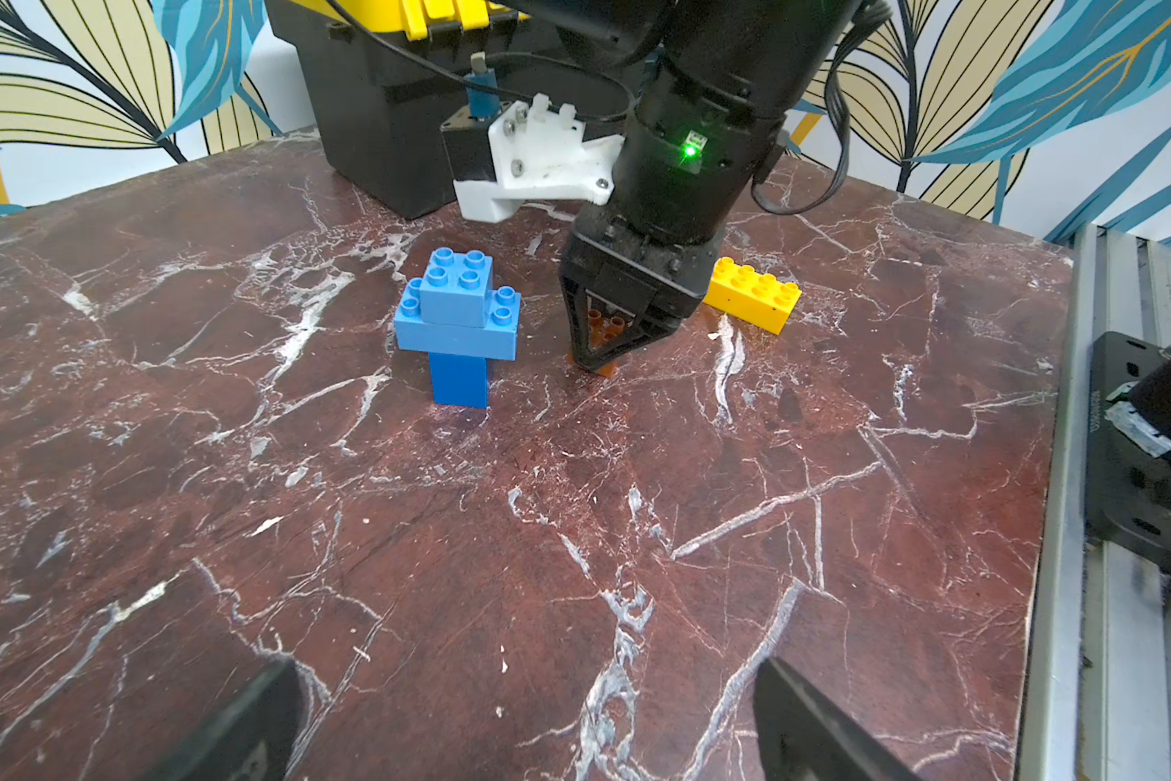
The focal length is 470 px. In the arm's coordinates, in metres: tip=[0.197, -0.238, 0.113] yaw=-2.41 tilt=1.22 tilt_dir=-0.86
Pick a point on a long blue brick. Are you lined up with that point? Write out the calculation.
Long blue brick: pixel (479, 341)
Going straight down, the gripper lands at: (505, 764)
Gap right in the image: about -0.019 m
Gap up in the image: about 0.161 m
Image right, in the arm's axes = (cos(yaw), sin(yaw)) = (cos(-2.41), sin(-2.41)) = (-0.744, -0.668)
Image up, in the arm's axes = (-sin(yaw), cos(yaw)) = (0.668, -0.744)
Move = gap right * image right + gap up * image up = -0.019 * (-0.744, -0.668) + 0.161 * (0.668, -0.744) = (0.122, -0.107) m
New position = tip + move = (0.197, -0.238) + (0.122, -0.107) = (0.319, -0.345) m
Length of the move = sqrt(0.122^2 + (-0.107)^2) = 0.162 m
Lined up (within 0.02 m)? 0.162 >= 0.02, so no
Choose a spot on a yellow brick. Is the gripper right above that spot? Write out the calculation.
Yellow brick: pixel (747, 292)
Going straight down, the gripper lands at: (505, 764)
Gap right in the image: about 0.167 m
Gap up in the image: about 0.260 m
Image right, in the arm's axes = (cos(yaw), sin(yaw)) = (cos(-2.41), sin(-2.41)) = (-0.744, -0.668)
Image up, in the arm's axes = (-sin(yaw), cos(yaw)) = (0.668, -0.744)
Move = gap right * image right + gap up * image up = 0.167 * (-0.744, -0.668) + 0.260 * (0.668, -0.744) = (0.049, -0.305) m
New position = tip + move = (0.197, -0.238) + (0.049, -0.305) = (0.246, -0.543) m
Length of the move = sqrt(0.049^2 + (-0.305)^2) = 0.309 m
Lined up (within 0.02 m)? 0.309 >= 0.02, so no
